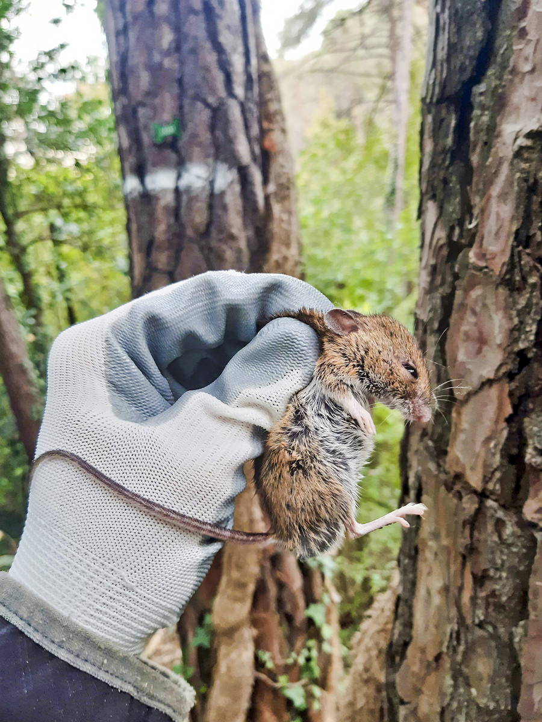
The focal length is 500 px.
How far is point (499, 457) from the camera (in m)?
0.172
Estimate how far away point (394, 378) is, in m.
0.164
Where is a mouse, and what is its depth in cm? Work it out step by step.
Pixel: (318, 438)
Edge pixels: (205, 536), (419, 351)
Size in pixels = sqrt((419 - 205)^2 + (536 - 351)^2) = 283 px
Physical size: about 8.9 cm
Distance from the camera = focal length * physical size / size in pixels = 500 * 8.9 / 283 = 15.7 cm
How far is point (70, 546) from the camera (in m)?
0.135
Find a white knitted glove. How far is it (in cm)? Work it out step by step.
Pixel: (156, 441)
Edge pixels: (67, 615), (252, 274)
Size in pixels = sqrt((252 - 67)^2 + (615 - 274)^2) = 388 px
Physical size: about 11.3 cm
Distance from the camera = focal length * physical size / size in pixels = 500 * 11.3 / 388 = 14.6 cm
